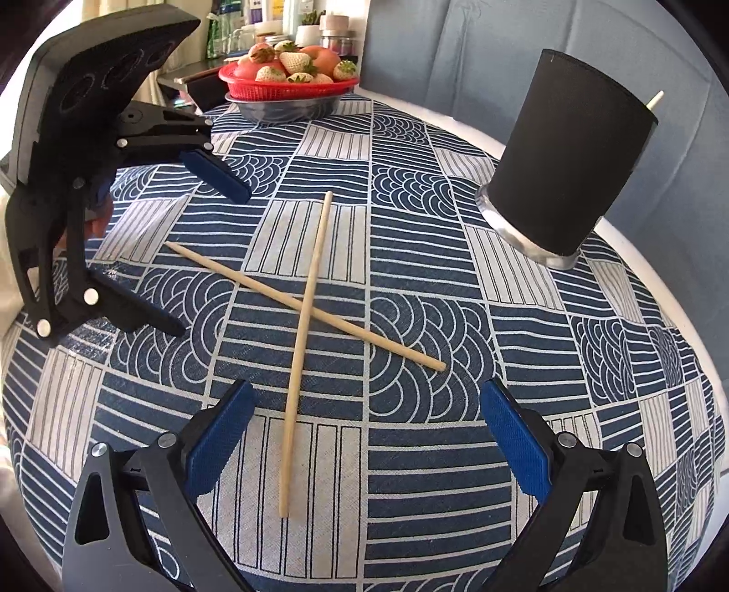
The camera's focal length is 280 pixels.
Operator: Which is more close to camera, the spot at (268, 437) or the tall black holder at pixel (570, 160)?
Robot: The nearer one is the spot at (268, 437).
Operator: Give me the range from the camera to the spot at (259, 452). Round it.
Robot: It's about 0.10 m away.
Operator: Distance of the spot at (236, 139) from the lens? Round it.
Robot: Its depth is about 0.24 m.
Operator: is the spot at (292, 526) closer than 0.2 m to the camera
(yes/no)
Robot: Yes
Operator: Work out how far the spot at (392, 190) is from the camera's viewpoint. Round it.
Robot: 0.22 m.
Operator: camera to the spot at (318, 125) distance pls
Round it.
Robot: Somewhere near 0.28 m.
Operator: The spot at (200, 133) closer than 0.06 m to the lens? (yes/no)
Robot: No
